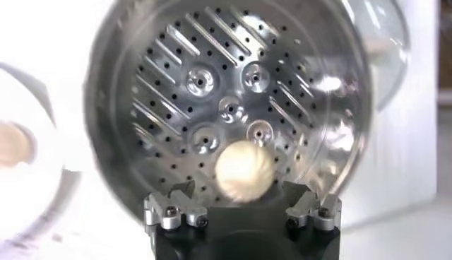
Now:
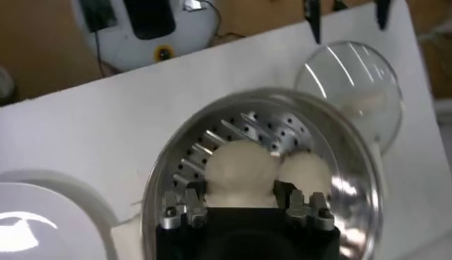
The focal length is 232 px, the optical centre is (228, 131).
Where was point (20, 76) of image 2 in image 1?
out of view
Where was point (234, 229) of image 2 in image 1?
on the gripper
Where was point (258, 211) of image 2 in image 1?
on the gripper
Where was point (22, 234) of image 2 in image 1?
out of view
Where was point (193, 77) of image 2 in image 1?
out of view
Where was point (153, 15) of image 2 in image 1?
out of view
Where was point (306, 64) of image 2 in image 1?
out of view
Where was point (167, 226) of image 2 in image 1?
on the gripper
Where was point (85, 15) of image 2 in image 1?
out of view
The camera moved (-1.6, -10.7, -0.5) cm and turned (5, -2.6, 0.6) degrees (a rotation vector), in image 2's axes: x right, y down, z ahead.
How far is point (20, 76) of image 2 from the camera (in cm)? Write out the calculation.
Same point in image 1: out of view, so can't triangulate
Depth ≈ 102.3 cm
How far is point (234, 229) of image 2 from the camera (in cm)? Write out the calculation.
Same point in image 1: it moves with the camera, so can't triangulate
Depth ≈ 14.1 cm
